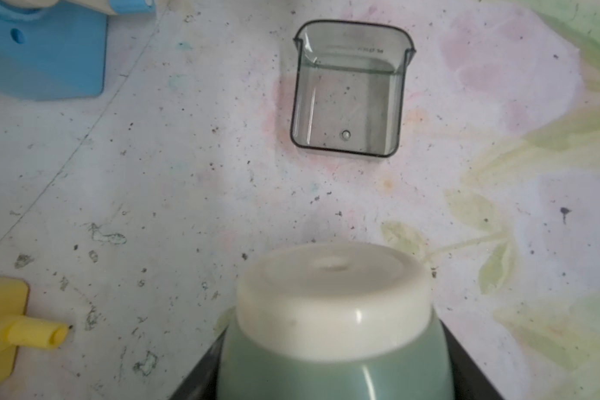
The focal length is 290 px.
Q: gripper has to go right for the blue pencil sharpener @ <17, 17>?
A: No
Q: Estimate how much forward motion is left before the fingertips draw even with the blue pencil sharpener @ <17, 17>. Use m. Roughly is fine.
A: ~0.07 meters
